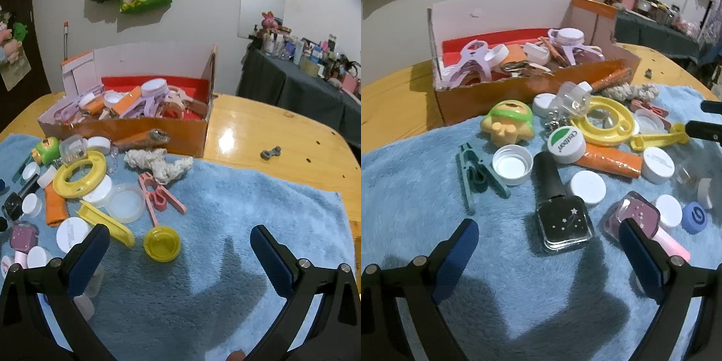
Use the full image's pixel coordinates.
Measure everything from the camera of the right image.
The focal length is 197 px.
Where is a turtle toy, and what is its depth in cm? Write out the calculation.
Pixel: (509, 124)
Opposite edges: (480, 129), (532, 116)
Span in pixels = √((532 - 480)² + (129 - 116)²) = 54 px
Real span ≈ 4.5 cm
Distance = focal length · real span / span in pixels = 197 · 4.5 / 54 = 16.4 cm
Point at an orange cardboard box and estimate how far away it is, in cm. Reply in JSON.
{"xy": [497, 95], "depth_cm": 17.5}
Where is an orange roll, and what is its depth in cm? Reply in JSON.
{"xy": [609, 160], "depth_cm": 16.2}
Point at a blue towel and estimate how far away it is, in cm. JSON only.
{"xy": [388, 216], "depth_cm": 11.8}
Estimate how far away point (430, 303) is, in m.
0.045
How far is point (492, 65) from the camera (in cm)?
19.9
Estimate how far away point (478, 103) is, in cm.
17.5
